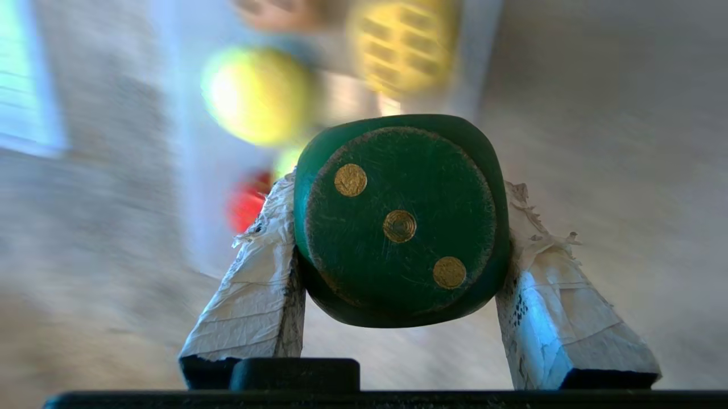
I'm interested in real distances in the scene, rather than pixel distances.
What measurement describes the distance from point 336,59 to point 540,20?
0.135 meters

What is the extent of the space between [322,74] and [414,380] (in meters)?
0.304

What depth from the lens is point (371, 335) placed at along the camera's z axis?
1.194 feet

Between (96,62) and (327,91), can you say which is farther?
(96,62)

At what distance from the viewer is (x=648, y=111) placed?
217mm

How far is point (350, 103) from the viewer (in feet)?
0.882

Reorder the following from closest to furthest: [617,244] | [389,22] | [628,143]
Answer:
[389,22]
[628,143]
[617,244]

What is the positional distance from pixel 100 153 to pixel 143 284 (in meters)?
0.172

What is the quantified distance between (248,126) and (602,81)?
0.227 metres

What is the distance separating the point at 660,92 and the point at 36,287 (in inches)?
31.27

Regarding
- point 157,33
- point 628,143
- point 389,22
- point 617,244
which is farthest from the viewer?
point 157,33

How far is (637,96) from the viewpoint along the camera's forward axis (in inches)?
8.52

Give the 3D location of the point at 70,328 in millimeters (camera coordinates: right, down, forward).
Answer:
(-464, 191, 578)

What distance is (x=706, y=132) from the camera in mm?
211

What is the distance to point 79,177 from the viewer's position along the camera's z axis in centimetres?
42.7

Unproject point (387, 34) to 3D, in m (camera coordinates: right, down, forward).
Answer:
(0.014, -0.097, 0.202)

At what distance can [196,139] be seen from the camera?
0.346 metres

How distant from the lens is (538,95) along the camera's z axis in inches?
9.23

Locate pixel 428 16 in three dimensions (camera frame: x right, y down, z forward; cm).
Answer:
(3.5, -10.2, 19.0)

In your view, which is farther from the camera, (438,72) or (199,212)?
(199,212)

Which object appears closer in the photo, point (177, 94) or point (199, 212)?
point (177, 94)

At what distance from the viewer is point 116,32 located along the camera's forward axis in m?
0.331

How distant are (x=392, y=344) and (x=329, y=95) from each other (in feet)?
0.797
